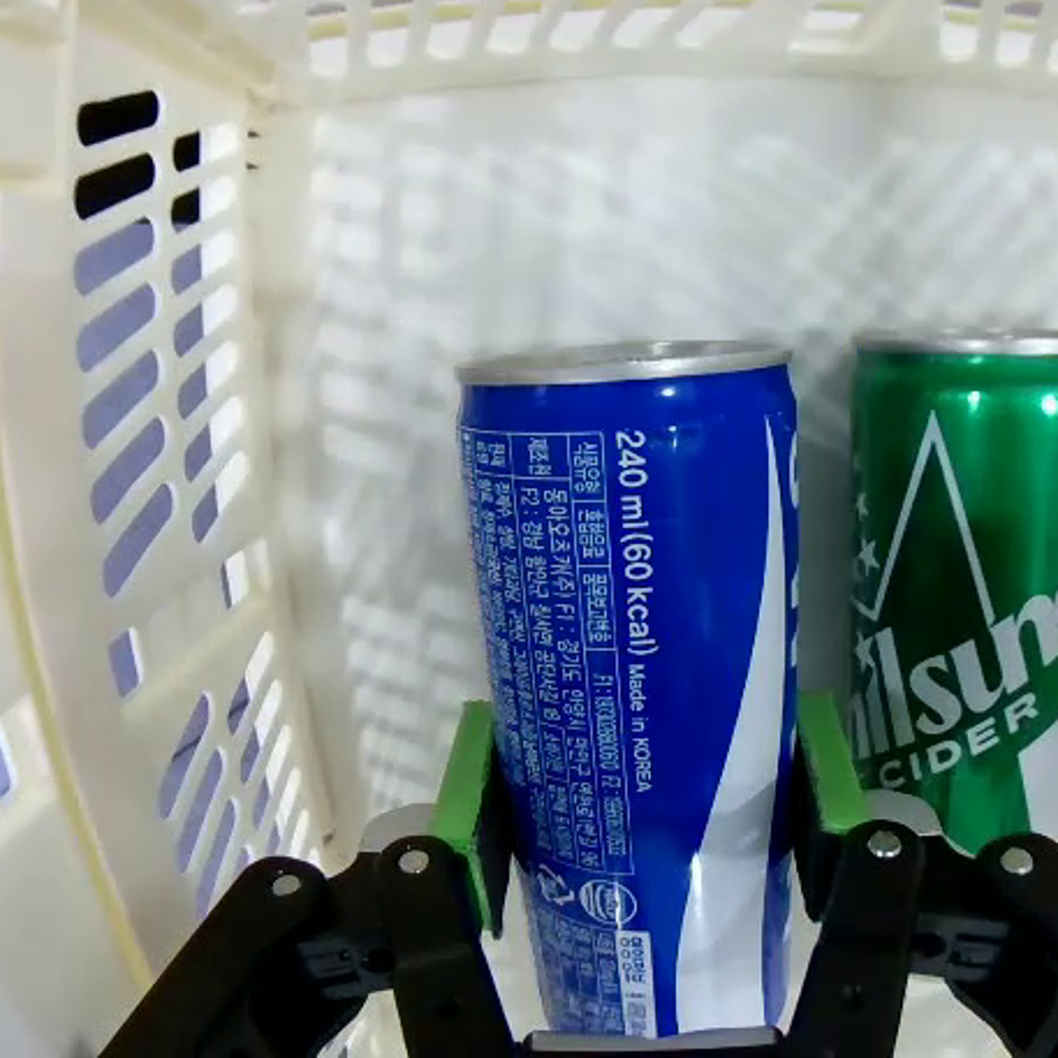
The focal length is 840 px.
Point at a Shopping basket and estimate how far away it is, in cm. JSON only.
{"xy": [121, 410], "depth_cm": 11.3}
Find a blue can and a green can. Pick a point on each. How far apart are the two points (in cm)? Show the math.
Blue can: pixel (630, 642), depth ≈ 11.2 cm
Green can: pixel (985, 572), depth ≈ 13.3 cm
Offset in the image plane ≈ 5.9 cm
Depth offset = 13.3 − 11.2 = 2.1 cm
Total distance = √(offset in the image plane² + depth offset²) = √(5.9² + 2.1²) = 6.3 cm
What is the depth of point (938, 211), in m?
0.162
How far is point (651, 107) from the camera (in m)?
0.157
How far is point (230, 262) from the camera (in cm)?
14.9
